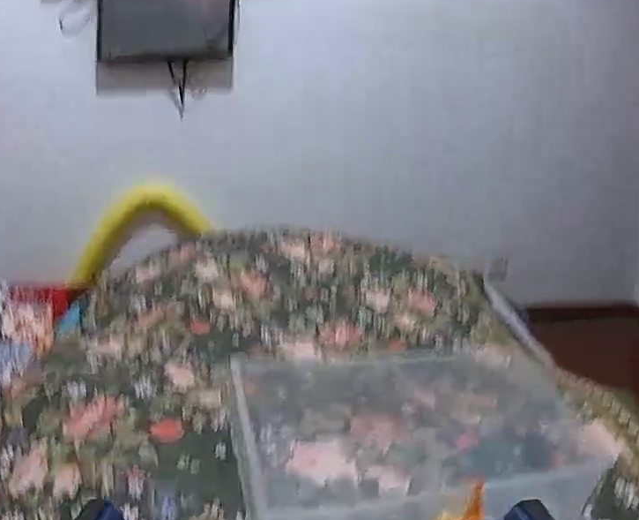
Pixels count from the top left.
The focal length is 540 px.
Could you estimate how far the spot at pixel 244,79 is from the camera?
approximately 1.61 m
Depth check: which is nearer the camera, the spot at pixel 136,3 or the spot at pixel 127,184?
the spot at pixel 136,3
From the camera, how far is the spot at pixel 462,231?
approximately 1.98 m
